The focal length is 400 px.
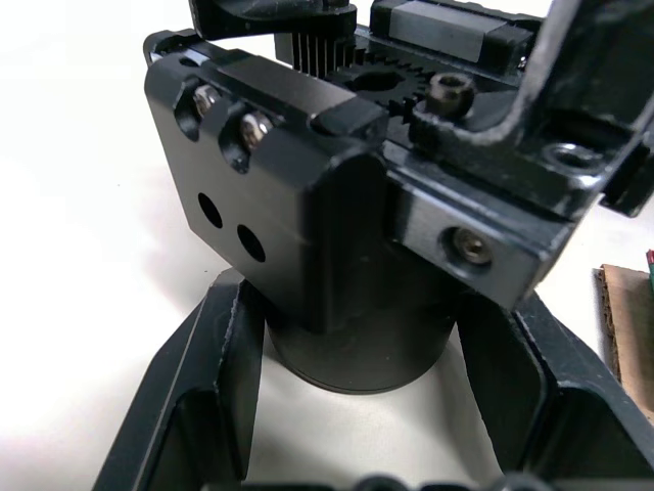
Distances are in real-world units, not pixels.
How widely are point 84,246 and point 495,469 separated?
0.124 meters

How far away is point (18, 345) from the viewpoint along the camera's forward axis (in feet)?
0.322

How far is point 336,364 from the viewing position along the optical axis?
77mm

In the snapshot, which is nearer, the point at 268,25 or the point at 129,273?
the point at 268,25

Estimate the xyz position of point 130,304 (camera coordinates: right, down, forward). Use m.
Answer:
(-0.052, 0.017, 0.105)

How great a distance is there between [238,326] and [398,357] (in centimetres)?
3.1

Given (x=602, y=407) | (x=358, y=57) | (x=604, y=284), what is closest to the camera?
(x=602, y=407)

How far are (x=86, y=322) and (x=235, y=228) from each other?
0.221 ft

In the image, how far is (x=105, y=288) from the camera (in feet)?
0.357

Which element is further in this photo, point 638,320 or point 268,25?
point 638,320

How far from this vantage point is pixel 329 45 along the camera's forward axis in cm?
7.6

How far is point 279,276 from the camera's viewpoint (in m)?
0.060

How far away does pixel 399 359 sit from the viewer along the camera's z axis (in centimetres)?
7.7

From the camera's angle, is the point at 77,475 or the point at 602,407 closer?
the point at 602,407

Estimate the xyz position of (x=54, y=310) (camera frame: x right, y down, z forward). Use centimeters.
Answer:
(-7.2, 1.9, 10.5)

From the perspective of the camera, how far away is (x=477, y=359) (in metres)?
0.076

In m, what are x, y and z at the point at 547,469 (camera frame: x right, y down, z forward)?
(0.036, 0.037, 0.062)

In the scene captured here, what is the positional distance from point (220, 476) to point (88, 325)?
0.059m

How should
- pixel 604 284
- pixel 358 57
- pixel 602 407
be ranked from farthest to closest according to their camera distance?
pixel 604 284 → pixel 358 57 → pixel 602 407

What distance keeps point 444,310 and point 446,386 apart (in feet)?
0.089

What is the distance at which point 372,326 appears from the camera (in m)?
0.070

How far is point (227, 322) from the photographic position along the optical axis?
0.066 metres
